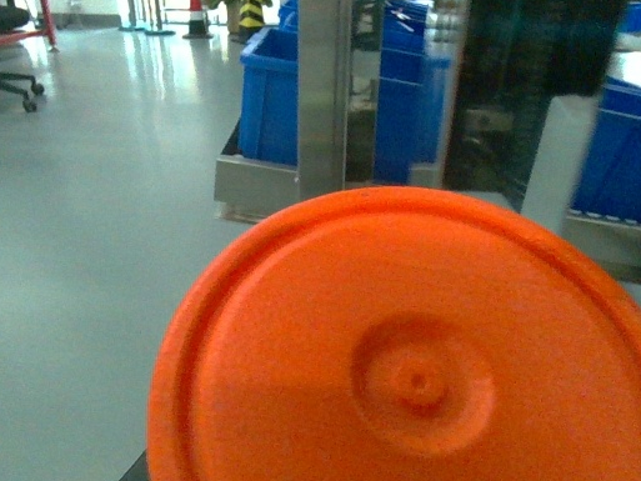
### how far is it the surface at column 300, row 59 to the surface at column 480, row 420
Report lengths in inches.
roughly 25.1 in

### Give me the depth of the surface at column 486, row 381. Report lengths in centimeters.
roughly 7.3 cm

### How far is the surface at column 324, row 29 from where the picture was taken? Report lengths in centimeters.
roughly 63.7 cm

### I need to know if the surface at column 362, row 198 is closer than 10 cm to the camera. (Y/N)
Y

